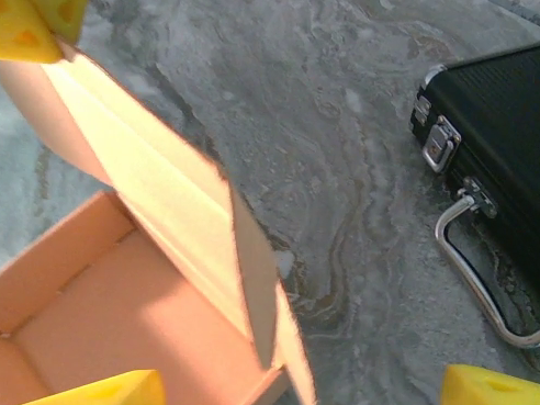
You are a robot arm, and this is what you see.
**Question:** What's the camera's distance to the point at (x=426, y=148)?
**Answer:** 12.8 in

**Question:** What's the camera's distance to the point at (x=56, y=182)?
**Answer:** 13.4 in

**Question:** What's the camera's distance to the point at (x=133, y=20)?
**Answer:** 18.8 in

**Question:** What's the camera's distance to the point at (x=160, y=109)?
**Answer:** 15.3 in

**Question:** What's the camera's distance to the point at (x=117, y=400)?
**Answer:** 3.0 in

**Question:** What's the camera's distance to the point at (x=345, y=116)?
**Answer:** 14.9 in

